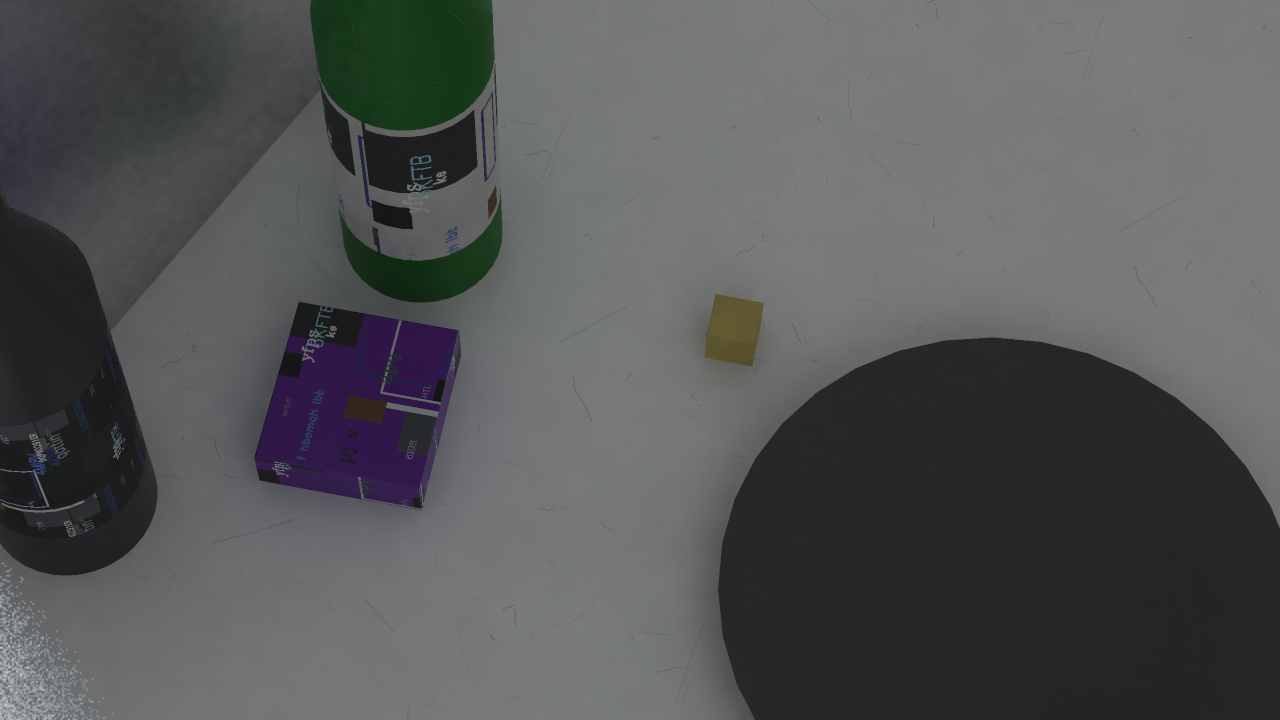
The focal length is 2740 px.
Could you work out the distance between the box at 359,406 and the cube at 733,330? around 0.17 m
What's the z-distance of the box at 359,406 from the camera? around 1.23 m
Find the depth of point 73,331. around 1.06 m
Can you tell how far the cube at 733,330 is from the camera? around 1.26 m
